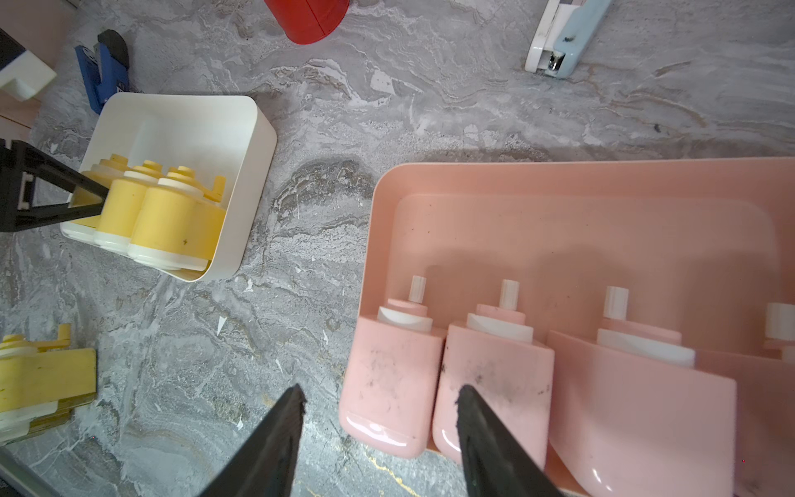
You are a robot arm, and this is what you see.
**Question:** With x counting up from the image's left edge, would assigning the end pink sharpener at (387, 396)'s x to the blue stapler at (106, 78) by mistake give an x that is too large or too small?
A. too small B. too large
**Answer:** B. too large

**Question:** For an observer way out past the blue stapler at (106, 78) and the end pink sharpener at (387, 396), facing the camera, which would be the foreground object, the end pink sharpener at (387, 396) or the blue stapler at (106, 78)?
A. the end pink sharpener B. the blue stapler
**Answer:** B. the blue stapler

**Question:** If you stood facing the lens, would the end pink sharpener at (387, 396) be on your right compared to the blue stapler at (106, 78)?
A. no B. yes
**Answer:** A. no

